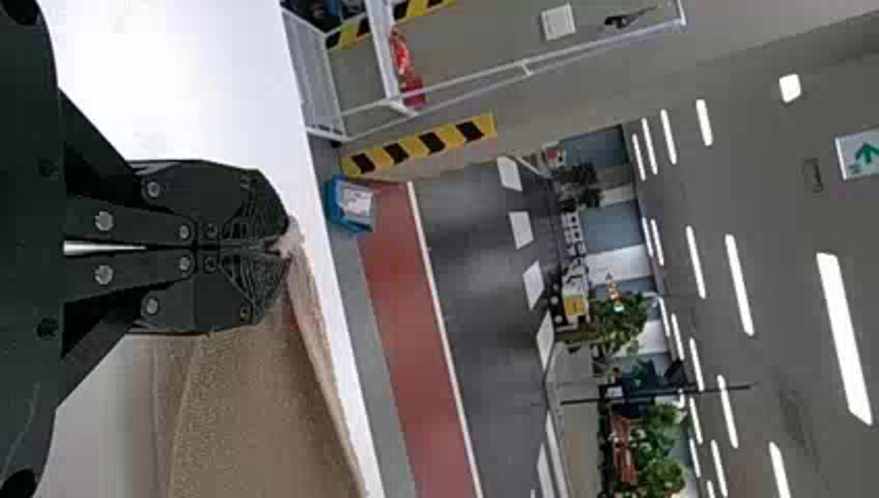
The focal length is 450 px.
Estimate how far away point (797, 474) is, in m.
4.894
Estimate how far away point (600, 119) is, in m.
2.289
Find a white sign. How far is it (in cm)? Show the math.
Position in the image: (855, 146)
Edges: (856, 133), (864, 175)
Size in pixels = √((864 - 856)² + (175 - 133)²) = 43 px
Actual size ≈ 22.7 cm
Depth = focal length × actual size / size in pixels = 450 × 22.7 / 43 = 237.6 cm
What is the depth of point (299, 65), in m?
1.952
